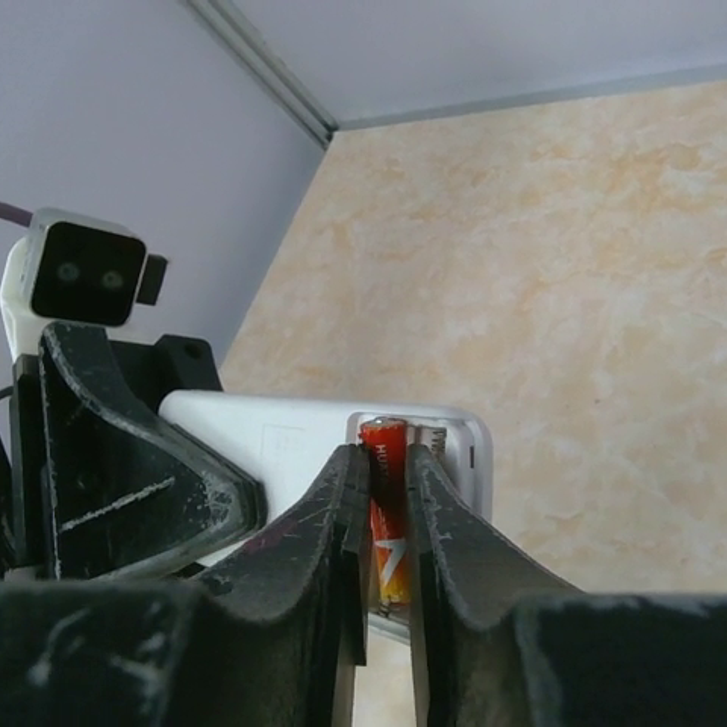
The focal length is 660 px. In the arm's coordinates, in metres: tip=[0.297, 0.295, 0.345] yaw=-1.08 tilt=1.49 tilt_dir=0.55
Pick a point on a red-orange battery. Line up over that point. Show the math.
Red-orange battery: at (382, 435)
Where the gripper would land: (385, 458)
Offset right in the picture: about 0.003 m
Offset up in the picture: about 0.002 m
Picture right, in the arm's axes = (cos(yaw), sin(yaw)) = (cos(-1.08), sin(-1.08)) = (0.471, -0.882)
Picture up, in the arm's axes = (-sin(yaw), cos(yaw)) = (0.882, 0.471)
Move = offset right * picture right + offset up * picture up = 0.003 * (0.471, -0.882) + 0.002 * (0.882, 0.471) = (0.003, -0.002) m
Target = tip + move = (0.297, 0.295) + (0.003, -0.002) = (0.300, 0.293) m
Distance to move = sqrt(0.003^2 + (-0.002)^2) = 0.004 m
Lined up before the move (within 0.02 m)? 0.004 < 0.02, so yes
